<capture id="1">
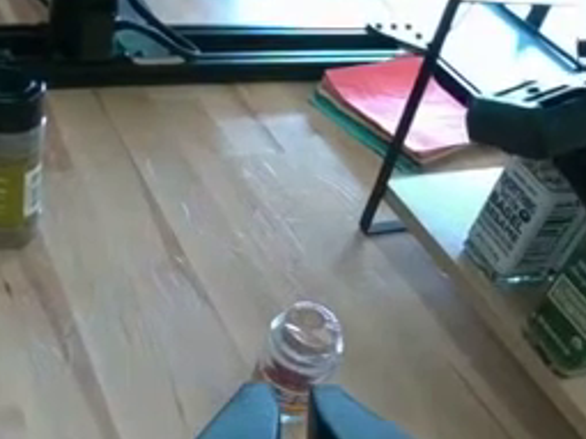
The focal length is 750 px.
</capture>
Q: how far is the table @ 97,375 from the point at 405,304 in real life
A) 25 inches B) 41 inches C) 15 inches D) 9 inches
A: D)
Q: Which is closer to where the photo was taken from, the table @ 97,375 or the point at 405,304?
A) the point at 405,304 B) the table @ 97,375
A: B)
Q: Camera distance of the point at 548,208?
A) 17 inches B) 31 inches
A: A)
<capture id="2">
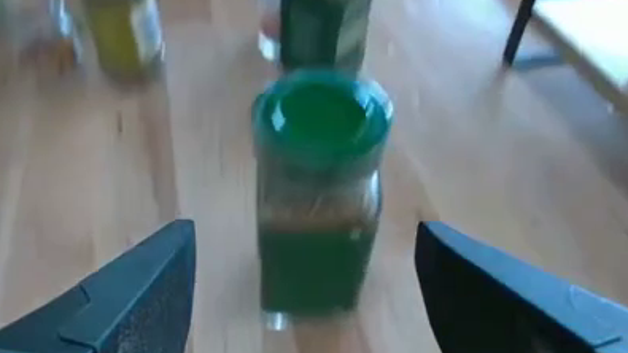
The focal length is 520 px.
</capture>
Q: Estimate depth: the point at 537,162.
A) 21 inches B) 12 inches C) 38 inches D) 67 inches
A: B)
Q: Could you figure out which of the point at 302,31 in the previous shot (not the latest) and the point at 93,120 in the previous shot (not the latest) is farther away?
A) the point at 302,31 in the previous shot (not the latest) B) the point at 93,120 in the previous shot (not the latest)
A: A)
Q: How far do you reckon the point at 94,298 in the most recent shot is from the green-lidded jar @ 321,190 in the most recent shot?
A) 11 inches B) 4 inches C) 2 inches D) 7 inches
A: B)
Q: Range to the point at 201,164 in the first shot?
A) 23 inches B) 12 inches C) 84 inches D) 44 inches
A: A)
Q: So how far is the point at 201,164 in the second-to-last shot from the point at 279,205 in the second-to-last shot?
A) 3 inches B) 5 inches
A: A)
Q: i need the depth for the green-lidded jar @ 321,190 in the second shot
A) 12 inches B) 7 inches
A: B)
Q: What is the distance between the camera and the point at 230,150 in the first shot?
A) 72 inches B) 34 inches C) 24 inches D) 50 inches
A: C)
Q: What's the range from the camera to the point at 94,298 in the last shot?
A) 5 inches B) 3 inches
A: B)
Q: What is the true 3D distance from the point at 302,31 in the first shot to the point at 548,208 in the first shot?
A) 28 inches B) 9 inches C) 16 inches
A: C)
